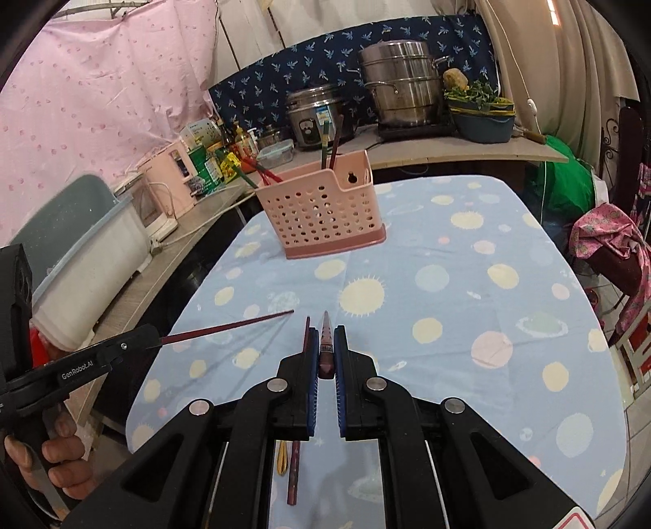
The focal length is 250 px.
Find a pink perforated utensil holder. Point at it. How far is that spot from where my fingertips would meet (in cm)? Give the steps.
Where the fingertips would meet: at (329, 343), depth ~ 12.9 cm
Pink perforated utensil holder: at (326, 208), depth ~ 38.1 cm
Forward = object depth - fingertip depth = 38.1 - 12.9 = 25.2 cm
Right of the fingertips ~ -0.3 cm
Down from the fingertips ~ -13.7 cm
Distance = sqrt(forward**2 + right**2 + down**2) = sqrt(25.2**2 + (-0.3)**2 + (-13.7)**2) = 28.7 cm
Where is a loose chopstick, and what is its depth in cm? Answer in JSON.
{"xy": [294, 476], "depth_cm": 18.0}
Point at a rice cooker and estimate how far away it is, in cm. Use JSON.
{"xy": [313, 118], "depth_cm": 82.3}
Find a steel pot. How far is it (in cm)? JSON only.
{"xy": [399, 86], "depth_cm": 61.6}
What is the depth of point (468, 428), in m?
0.050
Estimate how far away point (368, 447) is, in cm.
19.1
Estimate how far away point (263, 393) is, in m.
0.069
